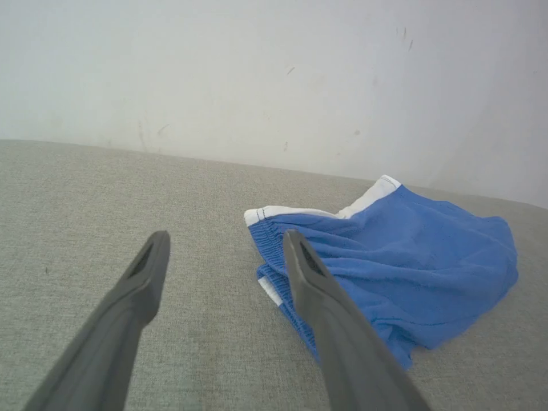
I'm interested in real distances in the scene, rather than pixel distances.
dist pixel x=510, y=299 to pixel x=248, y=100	0.430m
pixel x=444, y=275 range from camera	0.224m
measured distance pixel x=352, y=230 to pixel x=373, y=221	0.049m
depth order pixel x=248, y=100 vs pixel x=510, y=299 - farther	pixel x=248, y=100
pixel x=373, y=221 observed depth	0.302m
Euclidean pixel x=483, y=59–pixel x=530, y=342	0.468m
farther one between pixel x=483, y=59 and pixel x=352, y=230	pixel x=483, y=59
